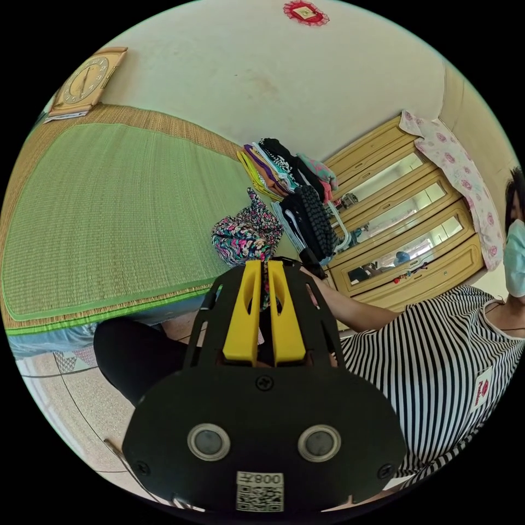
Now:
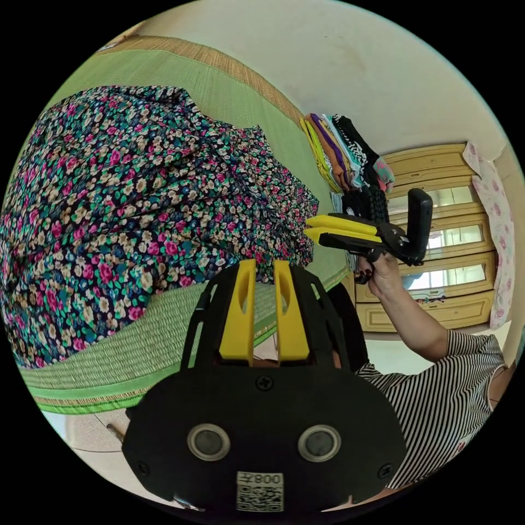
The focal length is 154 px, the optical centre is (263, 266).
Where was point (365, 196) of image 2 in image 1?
[298, 195]
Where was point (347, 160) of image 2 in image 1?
[275, 172]
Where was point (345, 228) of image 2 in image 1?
moved
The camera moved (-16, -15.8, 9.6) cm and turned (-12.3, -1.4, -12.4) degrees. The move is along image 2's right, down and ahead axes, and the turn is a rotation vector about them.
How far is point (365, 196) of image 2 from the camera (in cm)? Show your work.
Match in image 1: (298, 195)
Lens distortion: too large to triangulate
Depth ≈ 54.7 cm
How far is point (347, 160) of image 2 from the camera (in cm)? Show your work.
Match in image 1: (275, 172)
Lens distortion: too large to triangulate
Depth ≈ 51.2 cm
